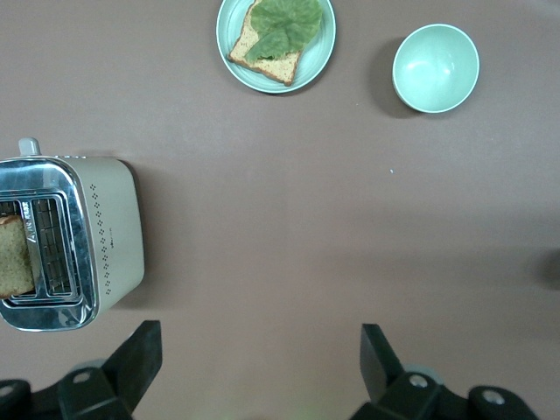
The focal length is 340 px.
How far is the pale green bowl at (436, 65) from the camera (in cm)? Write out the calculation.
Actual size ≈ 13.5 cm
Opposite edges: (436, 24), (436, 112)
Apparent size = 112 - 24 = 88 px
Distance = focal length · actual size / apparent size = 340 · 13.5 / 88 = 52.2 cm
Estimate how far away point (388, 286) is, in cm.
63.9
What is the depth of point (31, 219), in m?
0.46
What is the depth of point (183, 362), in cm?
67.8
